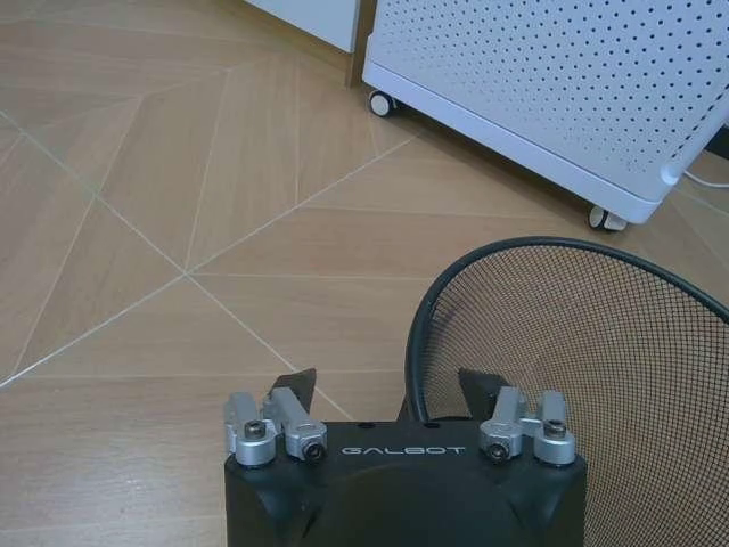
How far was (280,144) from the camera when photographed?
0.78 m

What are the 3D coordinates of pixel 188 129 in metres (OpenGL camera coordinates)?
(-0.308, 0.262, -0.772)

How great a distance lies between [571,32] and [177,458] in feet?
2.29

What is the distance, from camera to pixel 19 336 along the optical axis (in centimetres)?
48.0

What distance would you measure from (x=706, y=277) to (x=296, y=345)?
66.3cm

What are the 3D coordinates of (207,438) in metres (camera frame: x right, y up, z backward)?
(-0.156, -0.155, -0.439)

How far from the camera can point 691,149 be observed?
0.59 m

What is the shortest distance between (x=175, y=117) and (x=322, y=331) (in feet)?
1.69

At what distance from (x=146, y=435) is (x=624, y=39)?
28.28 inches

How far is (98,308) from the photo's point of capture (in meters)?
0.52

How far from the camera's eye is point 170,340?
503 mm

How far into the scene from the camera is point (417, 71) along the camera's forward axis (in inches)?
30.53

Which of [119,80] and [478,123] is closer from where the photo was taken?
[478,123]

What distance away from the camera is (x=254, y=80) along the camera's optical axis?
35.95 inches

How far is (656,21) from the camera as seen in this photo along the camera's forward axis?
1.751 feet

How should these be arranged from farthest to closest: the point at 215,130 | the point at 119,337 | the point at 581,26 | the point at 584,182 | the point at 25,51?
1. the point at 25,51
2. the point at 215,130
3. the point at 584,182
4. the point at 581,26
5. the point at 119,337

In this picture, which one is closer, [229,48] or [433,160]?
[433,160]

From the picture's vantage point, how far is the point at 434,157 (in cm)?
82.4

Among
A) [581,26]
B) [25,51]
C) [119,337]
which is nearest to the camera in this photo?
[119,337]

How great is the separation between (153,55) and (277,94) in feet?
0.93

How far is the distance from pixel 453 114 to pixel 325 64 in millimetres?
385

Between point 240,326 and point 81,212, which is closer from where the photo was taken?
point 240,326

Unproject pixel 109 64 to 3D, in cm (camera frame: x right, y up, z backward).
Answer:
(-50.6, 42.6, -87.5)
